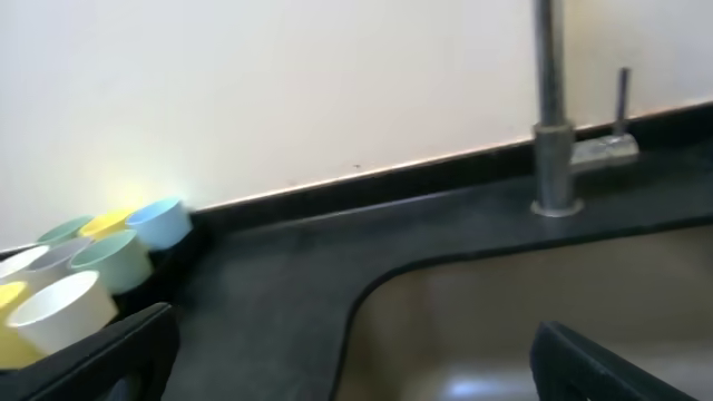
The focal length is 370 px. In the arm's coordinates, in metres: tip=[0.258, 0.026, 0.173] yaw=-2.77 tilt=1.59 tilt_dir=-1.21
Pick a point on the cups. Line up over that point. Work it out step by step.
Cups: at (100, 262)
Where the gripper would land: below the picture
Offset right in the picture ~ -0.328 m
Offset up in the picture ~ 0.257 m
Picture right, in the arm's axes = (cos(yaw), sin(yaw)) = (cos(-2.77), sin(-2.77)) = (-0.932, -0.363)
Picture up, in the arm's axes = (-sin(yaw), cos(yaw)) = (0.363, -0.932)
Move = offset right * picture right + offset up * picture up = -0.328 * (-0.932, -0.363) + 0.257 * (0.363, -0.932) = (0.399, -0.120) m
Goal = tip + move = (0.258, 0.026) + (0.399, -0.120) = (0.657, -0.094) m
Distance to move = sqrt(0.399**2 + (-0.120)**2) = 0.417 m
Lined up to begin with (within 0.02 m)? 0.417 >= 0.02, so no
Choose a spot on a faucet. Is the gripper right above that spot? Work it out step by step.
Faucet: at (553, 111)
Where the gripper would land: below the picture
Offset right in the picture ~ 0.176 m
Offset up in the picture ~ 0.283 m
Picture right, in the arm's axes = (cos(yaw), sin(yaw)) = (cos(-2.77), sin(-2.77)) = (-0.932, -0.363)
Picture up, in the arm's axes = (-sin(yaw), cos(yaw)) = (0.363, -0.932)
Move = offset right * picture right + offset up * picture up = 0.176 * (-0.932, -0.363) + 0.283 * (0.363, -0.932) = (-0.061, -0.328) m
Goal = tip + move = (0.258, 0.026) + (-0.061, -0.328) = (0.197, -0.302) m
Distance to move = sqrt((-0.061)**2 + (-0.328)**2) = 0.334 m
Lined up (within 0.02 m)? 0.334 >= 0.02, so no
